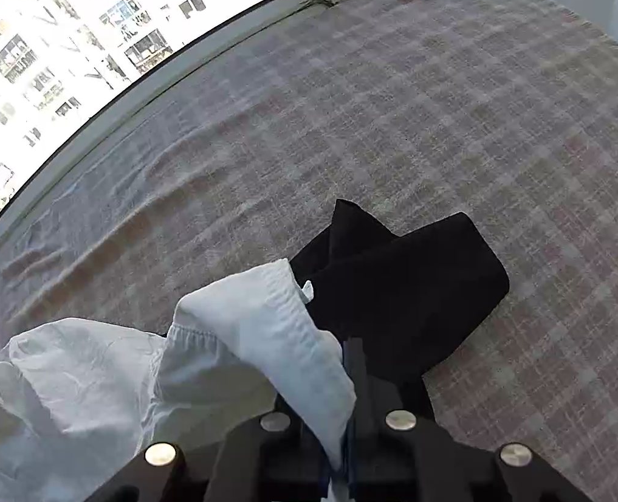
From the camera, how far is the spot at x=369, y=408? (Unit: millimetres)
86 millimetres
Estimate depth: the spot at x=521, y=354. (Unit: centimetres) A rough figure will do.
22 centimetres
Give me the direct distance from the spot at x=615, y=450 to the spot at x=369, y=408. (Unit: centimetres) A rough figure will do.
24 centimetres
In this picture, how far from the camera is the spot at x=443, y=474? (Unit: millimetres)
61 millimetres
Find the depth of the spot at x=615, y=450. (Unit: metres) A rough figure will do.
0.17 metres
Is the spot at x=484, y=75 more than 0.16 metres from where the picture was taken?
yes
